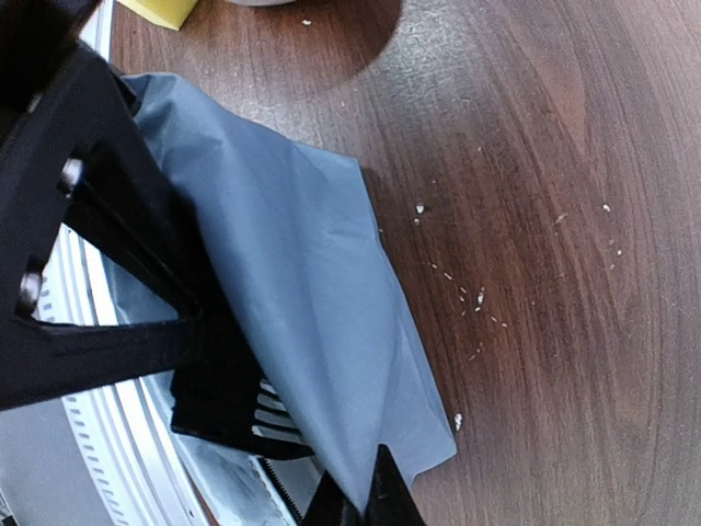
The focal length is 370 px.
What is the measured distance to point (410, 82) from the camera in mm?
165

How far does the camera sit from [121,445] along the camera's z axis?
0.724ft

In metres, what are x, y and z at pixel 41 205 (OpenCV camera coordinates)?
(-0.048, -0.008, 0.042)

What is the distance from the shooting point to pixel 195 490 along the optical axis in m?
0.21

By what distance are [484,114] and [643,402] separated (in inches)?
6.61

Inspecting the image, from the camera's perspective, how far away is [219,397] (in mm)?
85

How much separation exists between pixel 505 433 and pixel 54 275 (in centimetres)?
33.0

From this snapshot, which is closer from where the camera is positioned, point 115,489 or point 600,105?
point 600,105

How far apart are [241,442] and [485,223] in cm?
13.2

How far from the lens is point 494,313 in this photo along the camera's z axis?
0.16 meters

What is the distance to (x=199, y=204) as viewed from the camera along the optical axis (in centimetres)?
7.1

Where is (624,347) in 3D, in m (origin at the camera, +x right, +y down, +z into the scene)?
(0.131, 0.043, 0.145)

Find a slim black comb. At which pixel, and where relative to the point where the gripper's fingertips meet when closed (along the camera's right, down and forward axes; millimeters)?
[234, 416], offset (-33, -14, -5)

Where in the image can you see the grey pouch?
(296,252)

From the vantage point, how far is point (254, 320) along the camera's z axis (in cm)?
6.9

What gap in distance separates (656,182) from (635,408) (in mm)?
115

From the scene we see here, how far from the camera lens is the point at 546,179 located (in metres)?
0.15

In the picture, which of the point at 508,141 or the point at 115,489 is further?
the point at 115,489

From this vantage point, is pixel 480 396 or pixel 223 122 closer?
pixel 223 122
